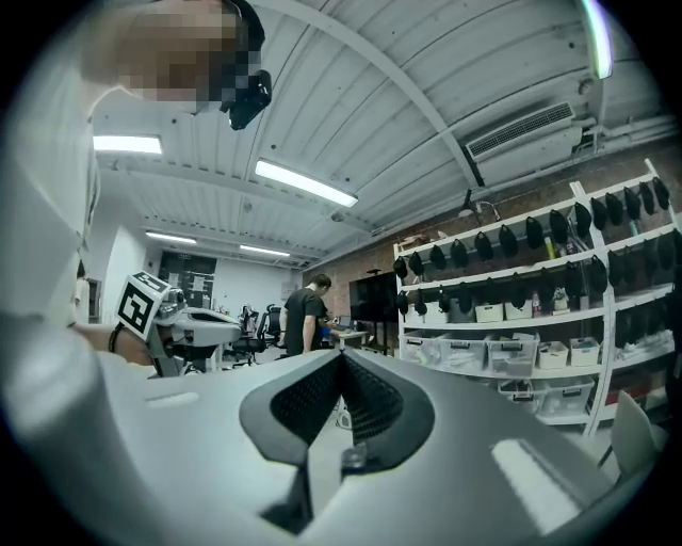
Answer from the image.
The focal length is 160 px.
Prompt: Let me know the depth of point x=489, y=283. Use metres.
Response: 1.058

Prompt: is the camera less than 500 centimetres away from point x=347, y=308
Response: Yes.

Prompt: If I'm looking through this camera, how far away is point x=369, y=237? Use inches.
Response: 128.7

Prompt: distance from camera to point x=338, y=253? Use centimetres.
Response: 411.1

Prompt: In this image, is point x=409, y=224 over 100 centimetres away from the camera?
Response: Yes.

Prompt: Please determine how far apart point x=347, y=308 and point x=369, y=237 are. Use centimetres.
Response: 165.4

